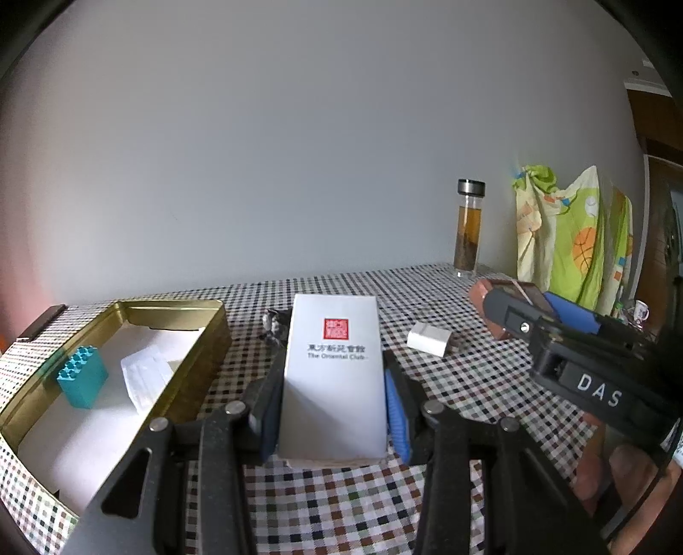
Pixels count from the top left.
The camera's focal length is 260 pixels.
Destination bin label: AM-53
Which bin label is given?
The bin label is AM-53.
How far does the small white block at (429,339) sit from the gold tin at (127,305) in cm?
Approximately 38.9 cm
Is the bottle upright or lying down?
The bottle is standing upright.
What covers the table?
A checkered tablecloth
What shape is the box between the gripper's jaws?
A rectangular block
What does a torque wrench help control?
How tightly a bolt is turned
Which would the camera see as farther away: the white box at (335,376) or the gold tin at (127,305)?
The gold tin
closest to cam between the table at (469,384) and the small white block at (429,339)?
The table
